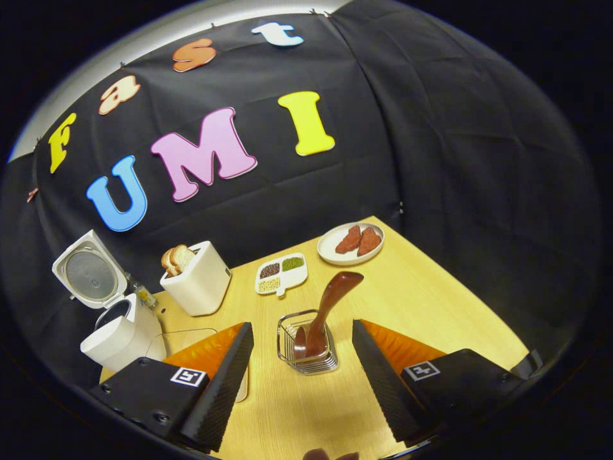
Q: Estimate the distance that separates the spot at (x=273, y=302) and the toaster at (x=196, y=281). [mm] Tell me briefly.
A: Going straight from the spot at (x=273, y=302) to the toaster at (x=196, y=281) covers 209mm.
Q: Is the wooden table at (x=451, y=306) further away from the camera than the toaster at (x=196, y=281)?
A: no
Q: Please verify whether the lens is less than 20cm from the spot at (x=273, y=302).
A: no
